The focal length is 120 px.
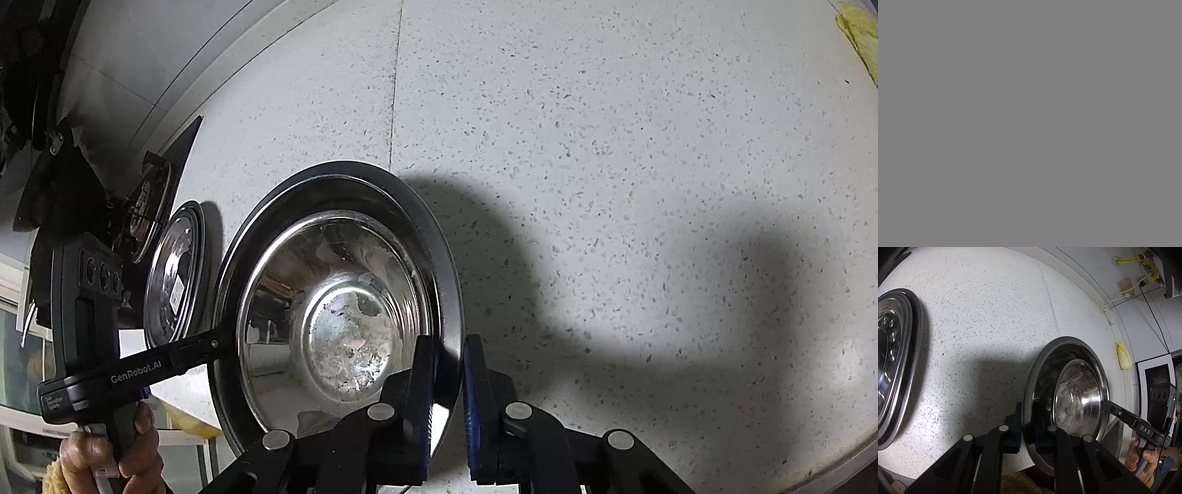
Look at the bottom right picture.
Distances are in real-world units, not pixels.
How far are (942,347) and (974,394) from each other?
6.0 cm

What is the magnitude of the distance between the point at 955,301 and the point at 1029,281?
0.164m

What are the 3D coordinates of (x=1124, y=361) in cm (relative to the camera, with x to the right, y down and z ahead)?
(45.6, -6.5, 40.9)

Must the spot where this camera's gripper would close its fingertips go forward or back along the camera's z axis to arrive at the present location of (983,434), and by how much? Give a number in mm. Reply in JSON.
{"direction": "back", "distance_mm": 28}

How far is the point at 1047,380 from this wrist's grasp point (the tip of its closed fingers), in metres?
0.035

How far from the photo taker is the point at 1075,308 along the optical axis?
0.887ft

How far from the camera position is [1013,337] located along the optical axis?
0.142 m

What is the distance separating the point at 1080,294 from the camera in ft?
1.112

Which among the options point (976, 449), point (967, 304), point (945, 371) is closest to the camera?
point (976, 449)

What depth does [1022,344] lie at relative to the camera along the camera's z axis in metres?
0.148

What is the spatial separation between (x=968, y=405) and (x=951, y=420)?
0.080 feet

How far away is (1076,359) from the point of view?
5.85 inches

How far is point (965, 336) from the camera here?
0.356 ft

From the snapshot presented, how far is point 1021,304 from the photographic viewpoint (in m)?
0.162

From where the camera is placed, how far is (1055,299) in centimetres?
22.1

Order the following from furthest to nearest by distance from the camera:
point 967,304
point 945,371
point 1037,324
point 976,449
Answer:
1. point 1037,324
2. point 967,304
3. point 945,371
4. point 976,449

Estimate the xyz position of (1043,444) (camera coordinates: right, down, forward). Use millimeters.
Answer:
(10, 47, 68)

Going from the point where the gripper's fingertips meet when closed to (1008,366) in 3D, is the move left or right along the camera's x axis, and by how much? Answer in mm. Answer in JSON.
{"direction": "left", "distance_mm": 23}

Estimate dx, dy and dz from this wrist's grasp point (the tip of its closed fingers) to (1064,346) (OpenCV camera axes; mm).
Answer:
(42, -68, 1)

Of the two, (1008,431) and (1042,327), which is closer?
(1008,431)

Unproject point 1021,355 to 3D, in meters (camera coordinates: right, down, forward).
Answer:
(-0.009, -0.024, 0.144)

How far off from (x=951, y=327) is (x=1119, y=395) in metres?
0.564

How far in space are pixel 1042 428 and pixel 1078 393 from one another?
115 mm

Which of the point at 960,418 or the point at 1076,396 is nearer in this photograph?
the point at 960,418

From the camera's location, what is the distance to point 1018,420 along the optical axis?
0.289ft

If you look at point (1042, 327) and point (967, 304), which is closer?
point (967, 304)
